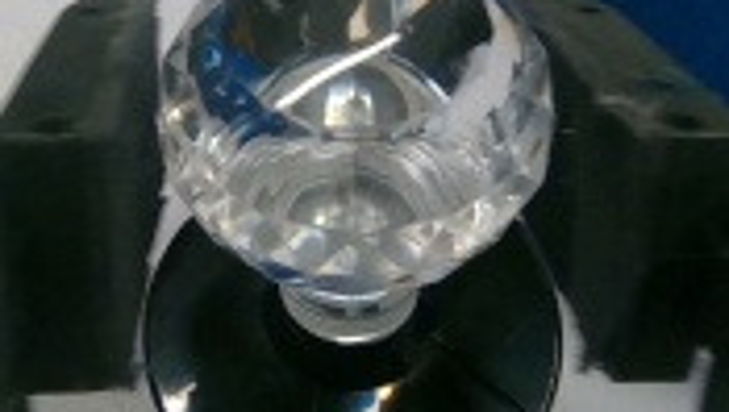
- the spot at (610,172) distance to camera (m): 0.084
- the spot at (318,272) distance to camera (m): 0.085
- the spot at (39,31) distance to camera (m): 0.175
- the spot at (597,43) distance to camera (m): 0.096
- the spot at (693,318) distance to camera (m): 0.087
- the spot at (314,351) distance to camera (m): 0.099
- the spot at (247,359) depth (from camera) (m): 0.104
- straight-line distance the spot at (597,43) to the spot at (39,31) (m): 0.121
